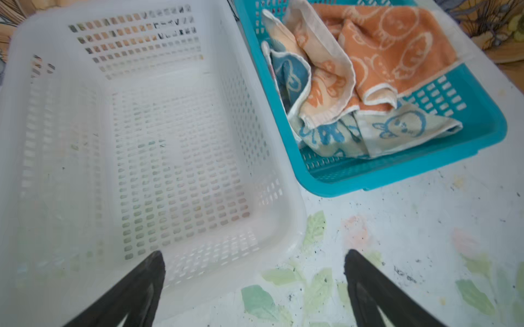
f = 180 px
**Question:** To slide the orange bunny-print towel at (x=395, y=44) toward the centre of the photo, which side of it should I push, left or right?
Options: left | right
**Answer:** right

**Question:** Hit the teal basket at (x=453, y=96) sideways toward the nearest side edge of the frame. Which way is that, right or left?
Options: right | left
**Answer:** right

